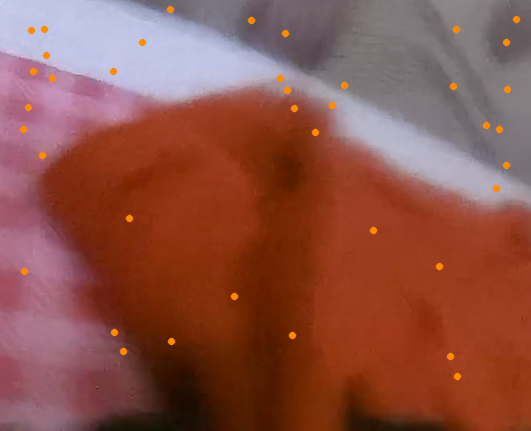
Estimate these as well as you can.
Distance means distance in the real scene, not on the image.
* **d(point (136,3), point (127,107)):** 6.4 cm.
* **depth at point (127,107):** 22.0 cm.
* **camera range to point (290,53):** 29.0 cm.
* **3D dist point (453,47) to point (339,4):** 7.4 cm.
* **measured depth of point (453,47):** 30.4 cm.
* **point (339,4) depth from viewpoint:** 27.5 cm.
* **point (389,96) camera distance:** 32.3 cm.
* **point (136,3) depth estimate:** 25.2 cm.
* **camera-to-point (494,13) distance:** 29.1 cm.
